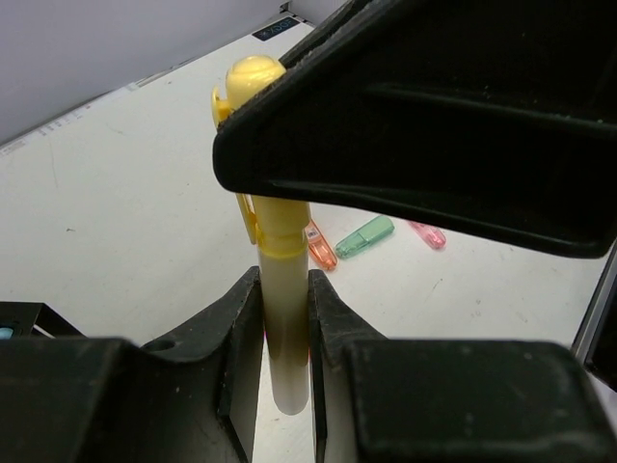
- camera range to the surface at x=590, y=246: 73 mm
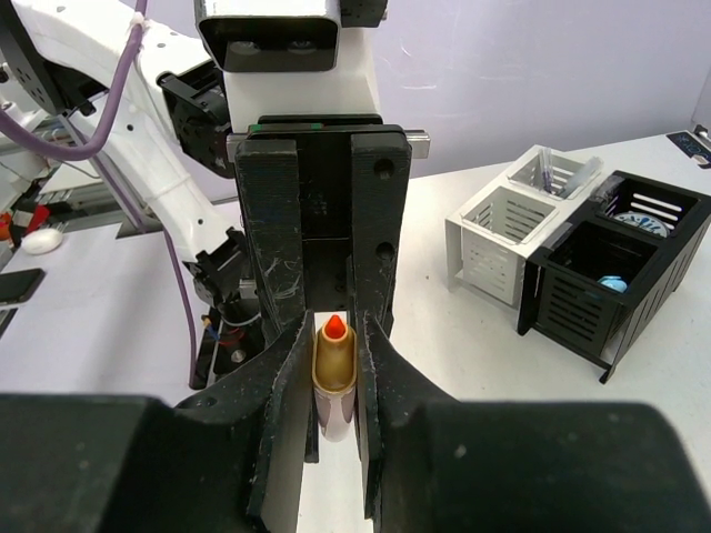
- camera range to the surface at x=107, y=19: 321 mm
